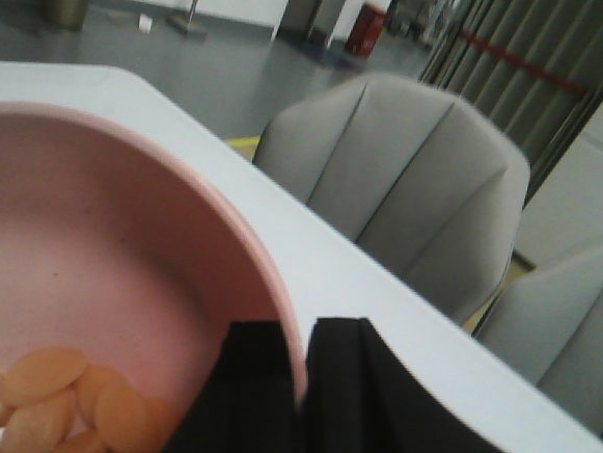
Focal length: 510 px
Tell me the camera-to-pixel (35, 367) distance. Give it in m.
0.163
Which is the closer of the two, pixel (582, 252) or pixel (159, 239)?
pixel (159, 239)
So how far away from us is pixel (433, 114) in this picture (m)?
0.941
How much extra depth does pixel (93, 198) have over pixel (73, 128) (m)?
0.026
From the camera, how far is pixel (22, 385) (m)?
0.160
